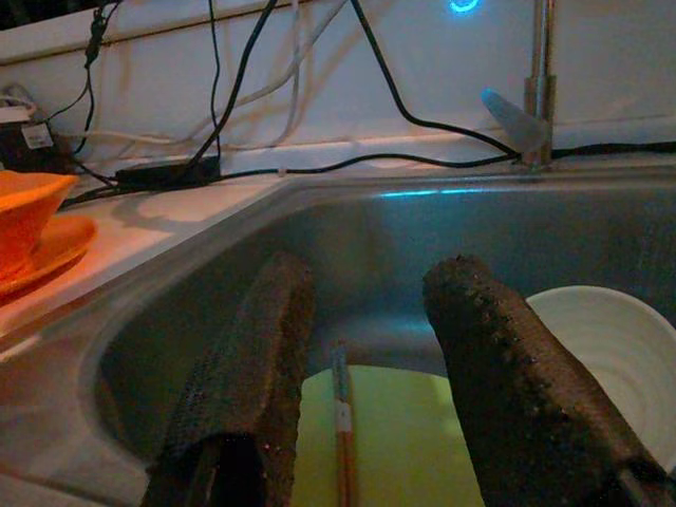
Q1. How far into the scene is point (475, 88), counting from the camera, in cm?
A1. approx. 46.7 cm

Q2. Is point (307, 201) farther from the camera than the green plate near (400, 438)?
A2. yes

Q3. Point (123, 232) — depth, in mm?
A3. approx. 411 mm

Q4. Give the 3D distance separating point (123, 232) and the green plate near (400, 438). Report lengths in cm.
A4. approx. 31.4 cm

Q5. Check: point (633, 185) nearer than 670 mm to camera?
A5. yes

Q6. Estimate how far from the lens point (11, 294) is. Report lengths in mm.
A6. approx. 284 mm

